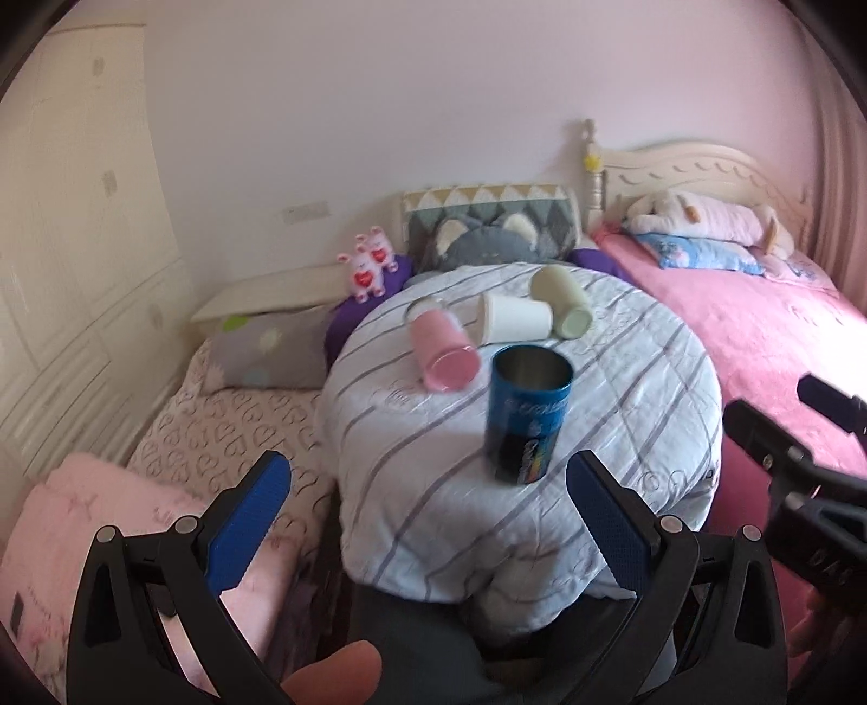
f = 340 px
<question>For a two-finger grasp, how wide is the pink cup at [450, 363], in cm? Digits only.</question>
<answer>6.4</answer>
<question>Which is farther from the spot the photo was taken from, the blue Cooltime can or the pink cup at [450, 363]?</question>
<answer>pink cup</answer>
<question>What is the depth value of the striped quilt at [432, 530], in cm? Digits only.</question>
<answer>29.5</answer>
